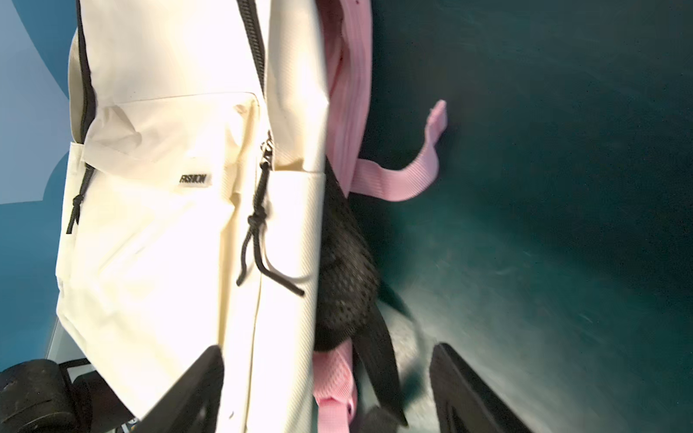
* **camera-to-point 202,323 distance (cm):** 19
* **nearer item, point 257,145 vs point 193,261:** point 257,145
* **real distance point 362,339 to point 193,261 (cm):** 13
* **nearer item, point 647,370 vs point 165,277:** point 647,370
